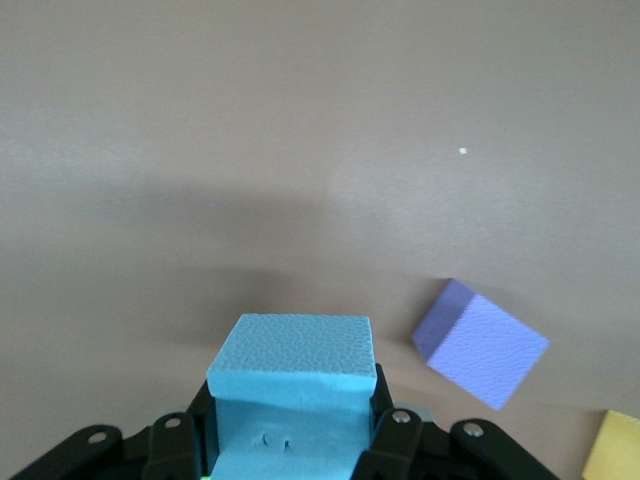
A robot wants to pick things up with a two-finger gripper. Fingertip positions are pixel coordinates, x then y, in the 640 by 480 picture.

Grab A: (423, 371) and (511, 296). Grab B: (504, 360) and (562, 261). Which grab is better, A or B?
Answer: A

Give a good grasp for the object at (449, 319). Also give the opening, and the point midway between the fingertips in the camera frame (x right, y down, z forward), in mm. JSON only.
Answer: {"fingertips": [[445, 385], [502, 290]], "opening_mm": 86, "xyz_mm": [115, 74, 294]}

